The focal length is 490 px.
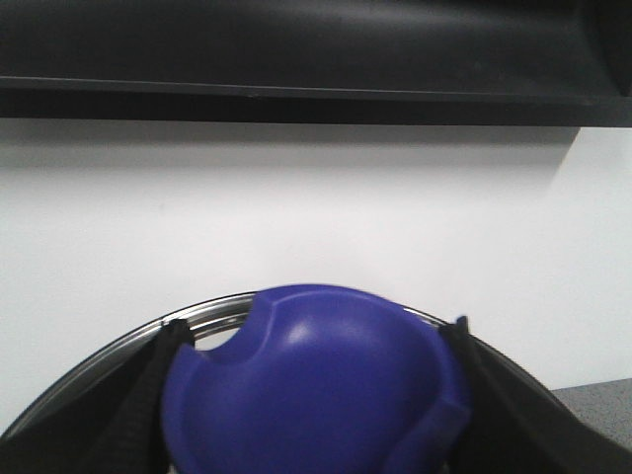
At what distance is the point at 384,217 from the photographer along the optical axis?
41.7cm

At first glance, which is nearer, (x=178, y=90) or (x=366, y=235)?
(x=178, y=90)

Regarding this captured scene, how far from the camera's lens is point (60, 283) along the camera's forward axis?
36.6 cm

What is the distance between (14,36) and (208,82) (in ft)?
0.344

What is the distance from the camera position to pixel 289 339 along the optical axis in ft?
0.359

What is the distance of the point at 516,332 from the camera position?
49.0 centimetres

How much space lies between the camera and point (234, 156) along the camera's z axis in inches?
14.56

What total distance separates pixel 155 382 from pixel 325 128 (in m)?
0.313

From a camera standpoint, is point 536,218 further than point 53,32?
Yes

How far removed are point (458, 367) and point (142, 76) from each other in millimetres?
250

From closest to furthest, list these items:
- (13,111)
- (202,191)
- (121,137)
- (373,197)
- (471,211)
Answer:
(13,111) < (121,137) < (202,191) < (373,197) < (471,211)

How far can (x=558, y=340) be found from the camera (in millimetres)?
507

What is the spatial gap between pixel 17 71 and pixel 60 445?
0.260 meters

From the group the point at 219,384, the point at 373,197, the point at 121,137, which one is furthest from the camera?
the point at 373,197

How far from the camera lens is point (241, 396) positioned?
0.319 feet

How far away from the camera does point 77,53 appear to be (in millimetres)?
275

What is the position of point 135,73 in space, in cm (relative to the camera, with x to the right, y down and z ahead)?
(-10.4, -8.3, 28.2)

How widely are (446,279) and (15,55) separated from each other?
0.369 metres

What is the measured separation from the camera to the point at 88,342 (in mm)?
386

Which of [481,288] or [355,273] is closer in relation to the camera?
[355,273]

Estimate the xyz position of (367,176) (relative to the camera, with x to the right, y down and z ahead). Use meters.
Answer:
(0.042, -0.034, 0.402)

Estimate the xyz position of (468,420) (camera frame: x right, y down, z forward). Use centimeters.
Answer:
(2.8, 3.7, 9.1)

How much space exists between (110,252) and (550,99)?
34.4cm
